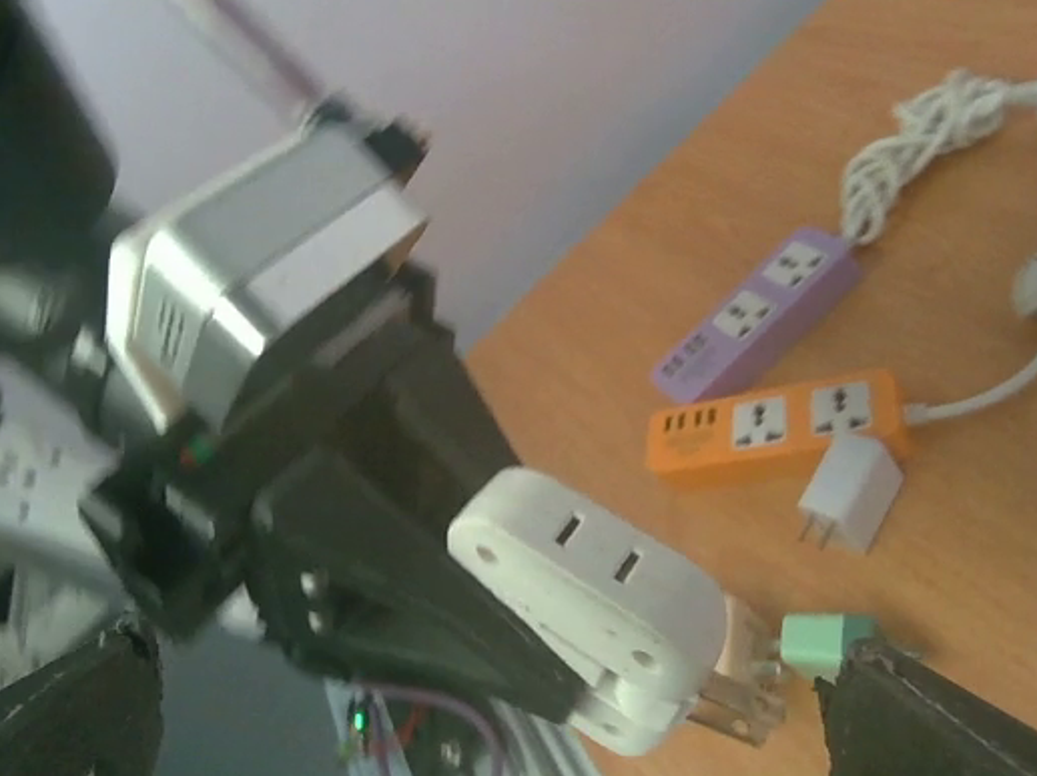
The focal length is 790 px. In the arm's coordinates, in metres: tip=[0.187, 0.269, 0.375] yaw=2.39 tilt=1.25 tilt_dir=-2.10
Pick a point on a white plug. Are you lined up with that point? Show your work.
White plug: pixel (616, 602)
Going straight down, the gripper lands: below the picture
Offset right in the picture ≈ -0.001 m
Offset up in the picture ≈ 0.028 m
Picture right, in the arm's axes = (cos(yaw), sin(yaw)) = (cos(2.39), sin(2.39)) = (-0.731, 0.683)
Picture up, in the arm's axes = (-sin(yaw), cos(yaw)) = (-0.683, -0.731)
Move = offset right × picture right + offset up × picture up = -0.001 × (-0.731, 0.683) + 0.028 × (-0.683, -0.731) = (-0.018, -0.021) m
New position = tip + move = (0.187, 0.269) + (-0.018, -0.021) = (0.169, 0.248) m
Distance to move = √((-0.018)² + (-0.021)²) = 0.028 m
Lined up (within 0.02 m)? 0.028 ≥ 0.02, so no
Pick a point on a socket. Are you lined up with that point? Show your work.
Socket: pixel (777, 434)
Going straight down, the gripper lands: below the picture
Offset right in the picture ≈ -0.011 m
Offset up in the picture ≈ 0.270 m
Picture right, in the arm's axes = (cos(yaw), sin(yaw)) = (cos(2.39), sin(2.39)) = (-0.731, 0.683)
Picture up, in the arm's axes = (-sin(yaw), cos(yaw)) = (-0.683, -0.731)
Move = offset right × picture right + offset up × picture up = -0.011 × (-0.731, 0.683) + 0.270 × (-0.683, -0.731) = (-0.176, -0.205) m
New position = tip + move = (0.187, 0.269) + (-0.176, -0.205) = (0.011, 0.064) m
Distance to move = √((-0.176)² + (-0.205)²) = 0.270 m
Lined up (within 0.02 m)? 0.270 ≥ 0.02, so no
